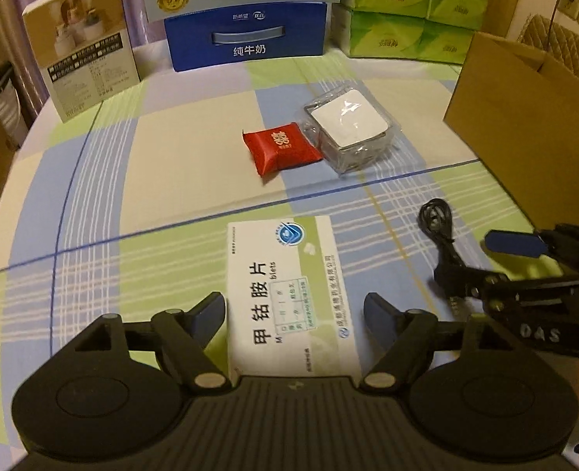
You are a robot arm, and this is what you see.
Between the spot at (417, 218) and the spot at (395, 416), the more distant from the lens is the spot at (417, 218).
Between the spot at (104, 105) and the spot at (318, 303), the more distant from the lens is the spot at (104, 105).
Between the spot at (190, 155) and the spot at (114, 238), the more distant from the lens is the spot at (190, 155).
By my estimate, the spot at (136, 257) is 20.0 centimetres from the camera.
Straight-line distance, the spot at (318, 303) to the spot at (136, 257): 14.0 centimetres.
